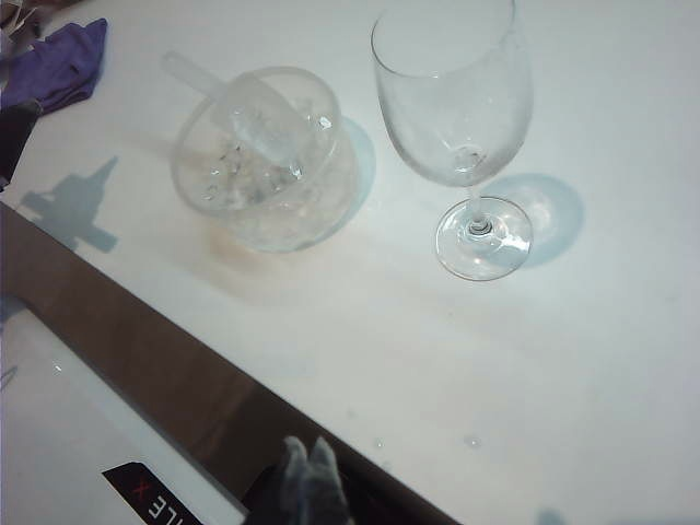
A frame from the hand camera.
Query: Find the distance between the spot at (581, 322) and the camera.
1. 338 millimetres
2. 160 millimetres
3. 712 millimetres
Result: 1. 338 millimetres
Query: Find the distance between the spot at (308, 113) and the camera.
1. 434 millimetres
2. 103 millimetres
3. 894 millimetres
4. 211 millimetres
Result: 1. 434 millimetres
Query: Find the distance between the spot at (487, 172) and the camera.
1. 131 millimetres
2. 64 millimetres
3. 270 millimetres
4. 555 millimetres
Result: 3. 270 millimetres
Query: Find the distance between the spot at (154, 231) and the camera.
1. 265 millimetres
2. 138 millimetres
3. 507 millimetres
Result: 3. 507 millimetres
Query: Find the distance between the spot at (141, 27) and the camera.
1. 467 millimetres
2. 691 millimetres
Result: 2. 691 millimetres
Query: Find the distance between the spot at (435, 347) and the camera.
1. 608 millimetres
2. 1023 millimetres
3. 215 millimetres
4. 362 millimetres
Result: 4. 362 millimetres
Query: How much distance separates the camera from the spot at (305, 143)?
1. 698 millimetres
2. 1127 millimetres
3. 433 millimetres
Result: 3. 433 millimetres
